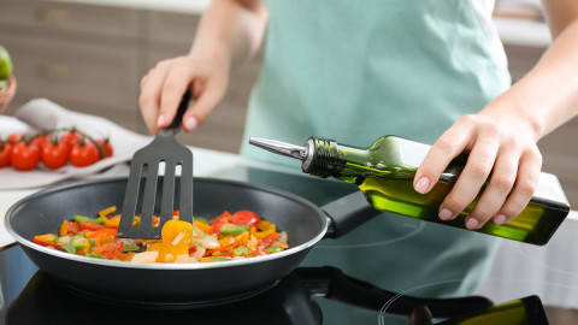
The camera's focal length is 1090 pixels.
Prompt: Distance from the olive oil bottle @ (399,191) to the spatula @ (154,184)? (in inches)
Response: roughly 9.1 inches

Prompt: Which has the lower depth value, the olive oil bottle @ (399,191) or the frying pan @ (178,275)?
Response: the frying pan

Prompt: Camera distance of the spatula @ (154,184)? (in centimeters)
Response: roughly 103.8 centimeters

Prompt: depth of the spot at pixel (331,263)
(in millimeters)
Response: roughly 1036 millimeters

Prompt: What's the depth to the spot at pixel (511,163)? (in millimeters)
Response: roughly 951 millimeters

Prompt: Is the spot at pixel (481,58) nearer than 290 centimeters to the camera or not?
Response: yep

